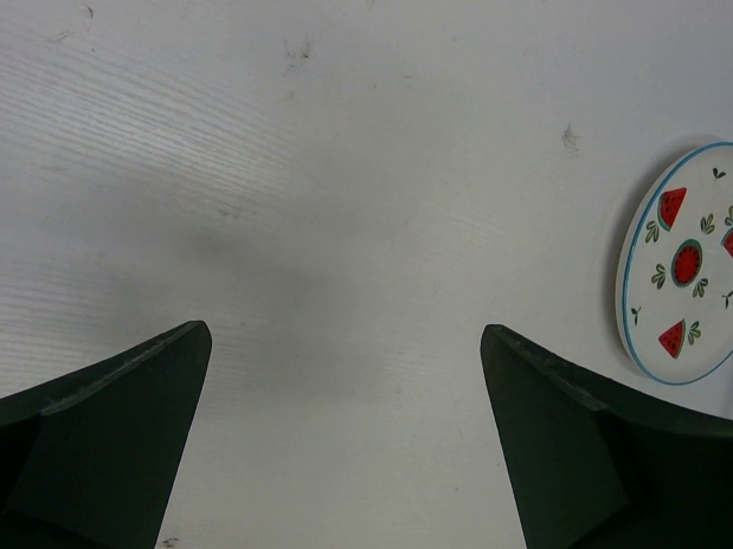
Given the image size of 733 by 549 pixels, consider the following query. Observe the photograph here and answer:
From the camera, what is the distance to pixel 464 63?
27.1cm

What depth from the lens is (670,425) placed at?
6.8 centimetres

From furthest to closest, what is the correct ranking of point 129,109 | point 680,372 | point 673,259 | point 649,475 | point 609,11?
1. point 680,372
2. point 673,259
3. point 609,11
4. point 129,109
5. point 649,475

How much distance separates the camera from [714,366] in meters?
0.41

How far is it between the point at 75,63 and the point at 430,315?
224 millimetres

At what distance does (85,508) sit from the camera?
0.273ft

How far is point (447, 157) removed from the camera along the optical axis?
0.28m

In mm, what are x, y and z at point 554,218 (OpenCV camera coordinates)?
(131, -39, 323)

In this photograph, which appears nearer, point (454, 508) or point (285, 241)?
point (285, 241)

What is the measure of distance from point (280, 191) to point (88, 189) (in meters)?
0.09

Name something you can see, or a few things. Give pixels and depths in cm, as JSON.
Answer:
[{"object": "watermelon plate", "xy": [686, 265], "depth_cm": 39.0}]

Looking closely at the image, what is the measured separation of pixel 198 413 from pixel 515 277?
0.716ft

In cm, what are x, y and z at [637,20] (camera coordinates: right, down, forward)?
(18.9, -17.7, 32.2)

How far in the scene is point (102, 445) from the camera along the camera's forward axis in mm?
89

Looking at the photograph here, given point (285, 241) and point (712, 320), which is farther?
point (712, 320)

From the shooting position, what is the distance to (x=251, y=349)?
24.8 centimetres

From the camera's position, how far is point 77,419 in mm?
81

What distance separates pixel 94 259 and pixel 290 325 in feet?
0.33
